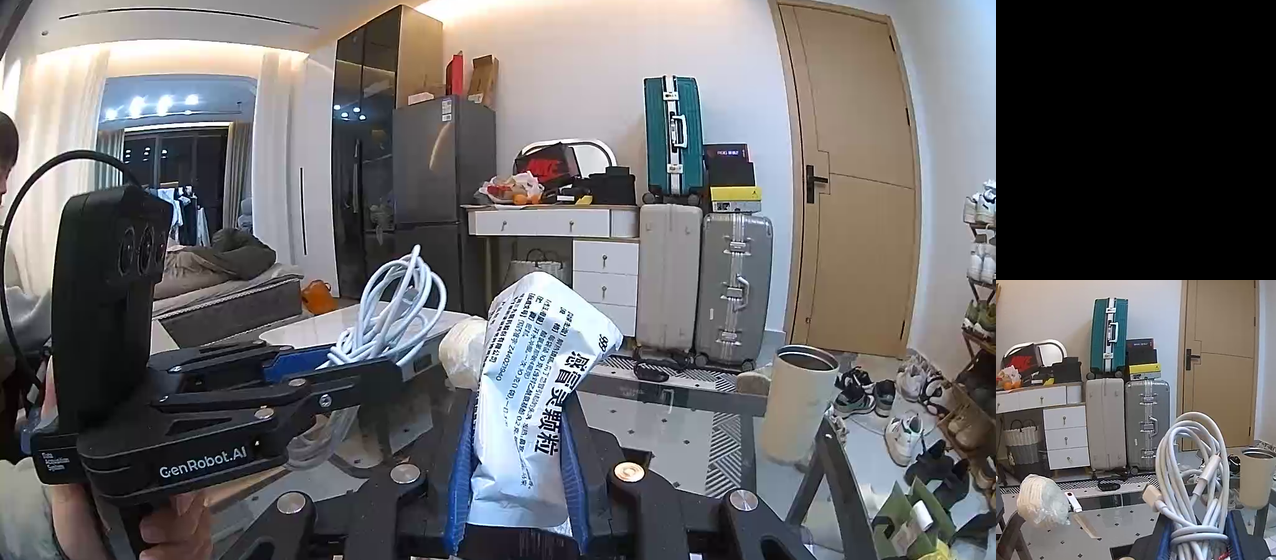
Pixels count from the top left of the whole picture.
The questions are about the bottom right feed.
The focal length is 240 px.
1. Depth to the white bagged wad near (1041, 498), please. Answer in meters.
0.423m
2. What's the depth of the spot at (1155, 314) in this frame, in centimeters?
212.0cm
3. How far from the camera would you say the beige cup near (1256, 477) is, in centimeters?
43.5cm
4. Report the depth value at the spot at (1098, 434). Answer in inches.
70.4in
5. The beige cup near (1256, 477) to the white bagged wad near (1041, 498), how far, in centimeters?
44.2cm
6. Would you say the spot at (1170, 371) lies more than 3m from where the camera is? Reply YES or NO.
NO
